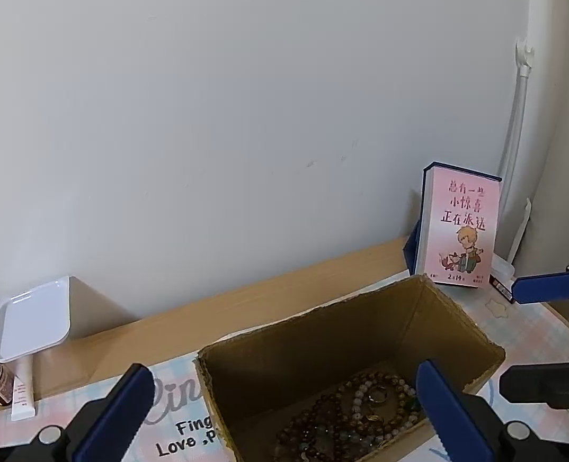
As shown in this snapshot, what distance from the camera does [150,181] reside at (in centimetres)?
30.2

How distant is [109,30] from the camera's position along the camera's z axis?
0.216m

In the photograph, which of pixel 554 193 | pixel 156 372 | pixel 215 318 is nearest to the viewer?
pixel 156 372

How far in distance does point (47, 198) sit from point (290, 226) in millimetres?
286

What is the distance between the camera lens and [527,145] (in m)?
0.538

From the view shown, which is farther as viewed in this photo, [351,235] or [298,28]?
[351,235]

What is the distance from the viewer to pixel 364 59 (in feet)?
1.147

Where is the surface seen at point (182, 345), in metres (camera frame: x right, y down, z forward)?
(-0.108, 0.118, 0.316)

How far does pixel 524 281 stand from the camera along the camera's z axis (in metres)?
0.171

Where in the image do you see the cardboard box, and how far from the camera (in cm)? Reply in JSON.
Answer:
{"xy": [345, 387], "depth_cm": 26.0}

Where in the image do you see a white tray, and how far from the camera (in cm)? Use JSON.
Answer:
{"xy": [33, 318], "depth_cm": 23.6}

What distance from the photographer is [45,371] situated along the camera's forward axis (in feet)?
0.864

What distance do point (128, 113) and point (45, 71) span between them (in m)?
0.095

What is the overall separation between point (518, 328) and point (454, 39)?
434 mm

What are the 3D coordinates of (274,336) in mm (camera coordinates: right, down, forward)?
(-6, 64, 191)

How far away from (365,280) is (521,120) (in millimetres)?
507

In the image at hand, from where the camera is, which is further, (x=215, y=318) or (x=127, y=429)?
(x=215, y=318)

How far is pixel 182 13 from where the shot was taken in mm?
240

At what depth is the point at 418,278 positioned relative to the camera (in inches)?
9.35
